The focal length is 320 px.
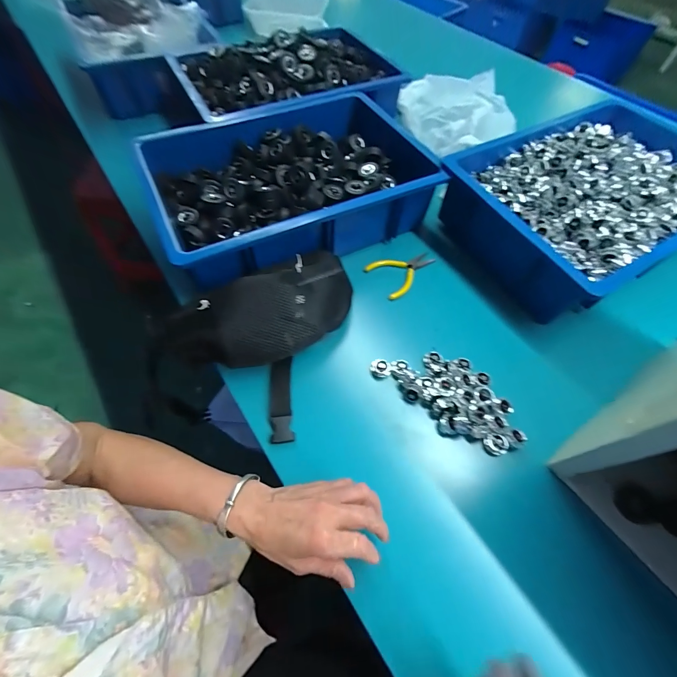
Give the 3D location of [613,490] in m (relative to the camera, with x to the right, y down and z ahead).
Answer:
(0.311, 0.173, 0.364)

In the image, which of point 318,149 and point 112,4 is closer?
point 318,149

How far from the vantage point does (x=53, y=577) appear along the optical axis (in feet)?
0.610

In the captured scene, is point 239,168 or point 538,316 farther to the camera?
point 239,168

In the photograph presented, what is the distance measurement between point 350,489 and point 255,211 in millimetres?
437

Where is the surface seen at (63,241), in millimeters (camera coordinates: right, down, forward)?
(-1331, -470, 1557)

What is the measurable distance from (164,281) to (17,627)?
170.7 centimetres

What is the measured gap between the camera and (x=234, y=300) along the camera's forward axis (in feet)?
1.307

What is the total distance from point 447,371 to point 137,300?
6.127 feet

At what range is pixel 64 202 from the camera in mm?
1372

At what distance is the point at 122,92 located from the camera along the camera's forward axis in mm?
712

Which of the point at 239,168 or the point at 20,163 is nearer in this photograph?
the point at 239,168

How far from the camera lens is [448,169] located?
0.500 meters

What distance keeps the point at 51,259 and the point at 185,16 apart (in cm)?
149.7

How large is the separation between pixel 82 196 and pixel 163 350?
1028 millimetres

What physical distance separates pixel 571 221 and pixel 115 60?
101.9cm

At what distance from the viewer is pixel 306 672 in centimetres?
36.1

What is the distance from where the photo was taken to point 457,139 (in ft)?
2.109

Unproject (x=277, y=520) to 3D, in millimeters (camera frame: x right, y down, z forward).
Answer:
(-57, 170, 302)

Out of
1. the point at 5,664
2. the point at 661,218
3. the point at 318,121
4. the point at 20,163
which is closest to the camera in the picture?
the point at 5,664

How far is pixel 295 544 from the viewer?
28.8 centimetres

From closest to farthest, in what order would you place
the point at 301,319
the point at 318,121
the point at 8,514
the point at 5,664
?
the point at 5,664 < the point at 8,514 < the point at 301,319 < the point at 318,121

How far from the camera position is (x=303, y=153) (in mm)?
601
